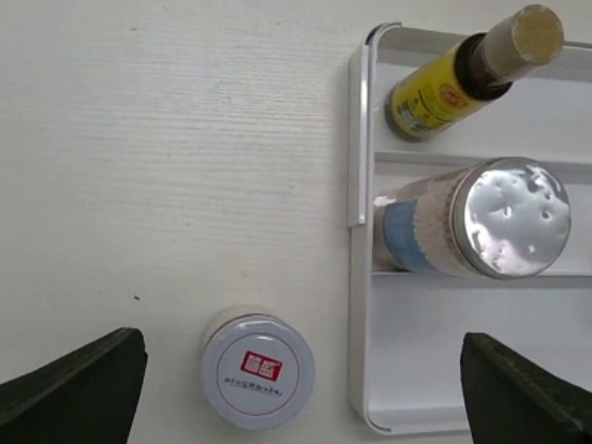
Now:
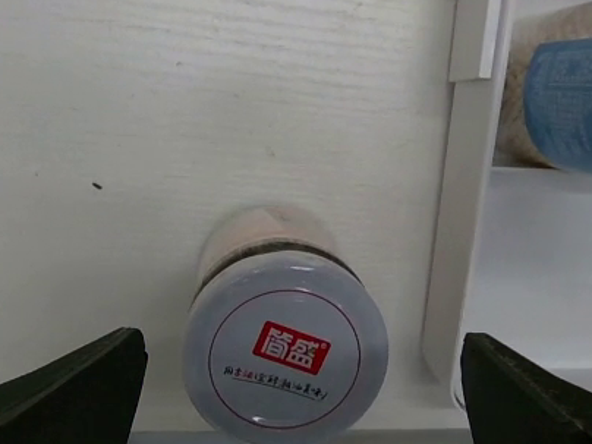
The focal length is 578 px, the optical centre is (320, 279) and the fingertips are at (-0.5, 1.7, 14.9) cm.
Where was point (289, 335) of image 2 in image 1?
[259, 358]
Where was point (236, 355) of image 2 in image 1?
[231, 371]
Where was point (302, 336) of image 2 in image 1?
[266, 358]
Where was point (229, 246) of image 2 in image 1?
[222, 321]
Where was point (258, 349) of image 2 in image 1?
[243, 367]
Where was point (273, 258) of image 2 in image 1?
[249, 318]
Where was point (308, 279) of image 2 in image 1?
[269, 327]
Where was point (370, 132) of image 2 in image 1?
[303, 259]
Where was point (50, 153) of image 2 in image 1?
[108, 279]
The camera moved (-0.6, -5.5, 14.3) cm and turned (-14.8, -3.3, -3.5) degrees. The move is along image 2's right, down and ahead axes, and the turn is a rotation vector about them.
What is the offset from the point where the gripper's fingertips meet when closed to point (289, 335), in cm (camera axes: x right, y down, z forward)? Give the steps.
In image 1: (259, 358)
Lens distortion: small
Corrected for the turn = (259, 358) rotated by (14.8, 3.3, 3.5) degrees = (293, 205)
Disparity in y = 205 − 335 = -130 px
Pixels from centre = 205 − 279 = -74 px
Depth = (focal length × move down − pixels from centre × move ahead) ÷ disparity = (578 × (-5.5) − (-74) × 14.3) ÷ (-130) = (-3179 − (-1058.2)) ÷ (-130) = -2120.8 ÷ (-130) = 16.3 cm
Right of the camera = (x − centre x) × depth ÷ focal length = (289 − 320) × 16.3 ÷ 578 = -0.9 cm
Down from the camera = (y − centre y) × depth ÷ focal length = (335 − 279) × 16.3 ÷ 578 = 1.6 cm
Offset = (right, down, depth) − fingertips = (-0.9, 1.6, 16.3) − (-0.5, 1.7, 14.9) = (-0.4, -0.1, 1.4) cm
Between the fingers? maybe
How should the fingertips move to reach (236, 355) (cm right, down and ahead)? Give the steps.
In image 1: (231, 371)
Lens distortion: small
Corrected for the turn = (231, 371) rotated by (14.8, 3.3, 3.5) degrees = (265, 216)
Disparity in y = 216 − 355 = -139 px
Pixels from centre = 216 − 279 = -63 px
Depth = (focal length × move down − pixels from centre × move ahead) ÷ disparity = (578 × (-5.5) − (-63) × 14.3) ÷ (-139) = (-3179 − (-900.9)) ÷ (-139) = -2278.1 ÷ (-139) = 16.4 cm
Right of the camera = (x − centre x) × depth ÷ focal length = (236 − 320) × 16.4 ÷ 578 = -2.4 cm
Down from the camera = (y − centre y) × depth ÷ focal length = (355 − 279) × 16.4 ÷ 578 = 2.2 cm
Offset = (right, down, depth) − fingertips = (-2.4, 2.2, 16.4) − (-0.5, 1.7, 14.9) = (-1.9, 0.5, 1.5) cm
Between the fingers? maybe
